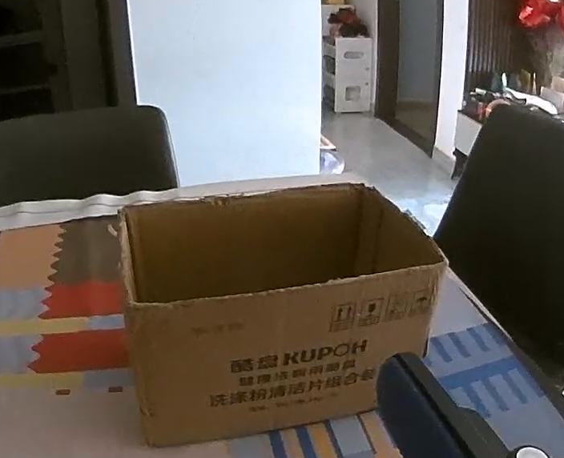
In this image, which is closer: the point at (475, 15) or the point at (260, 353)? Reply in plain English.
For the point at (475, 15) versus the point at (260, 353), closer to the camera is the point at (260, 353).

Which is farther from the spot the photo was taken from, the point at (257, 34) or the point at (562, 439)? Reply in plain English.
Between the point at (257, 34) and the point at (562, 439), the object deeper in the scene is the point at (257, 34).

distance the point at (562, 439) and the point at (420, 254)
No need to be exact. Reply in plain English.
The estimated distance from the point at (420, 254) to the point at (562, 439) is 0.2 m.

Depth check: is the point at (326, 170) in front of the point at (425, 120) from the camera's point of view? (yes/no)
yes

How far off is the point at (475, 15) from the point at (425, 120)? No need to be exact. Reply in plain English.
As the crow flies, the point at (425, 120) to the point at (475, 15) is 1.2 m.

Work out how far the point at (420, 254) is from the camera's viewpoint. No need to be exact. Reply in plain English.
Along the camera's viewing axis, the point at (420, 254) is 0.4 m out.

